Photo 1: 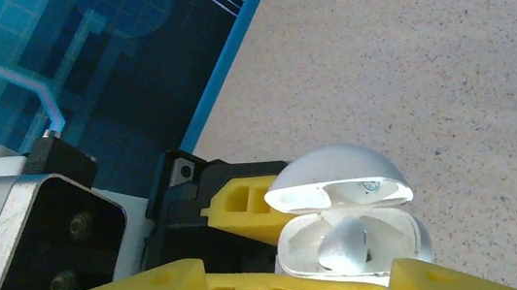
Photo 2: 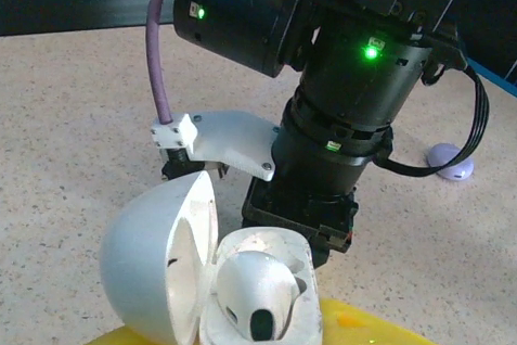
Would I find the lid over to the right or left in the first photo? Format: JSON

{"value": "right"}

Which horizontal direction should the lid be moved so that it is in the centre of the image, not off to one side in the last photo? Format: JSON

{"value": "right"}

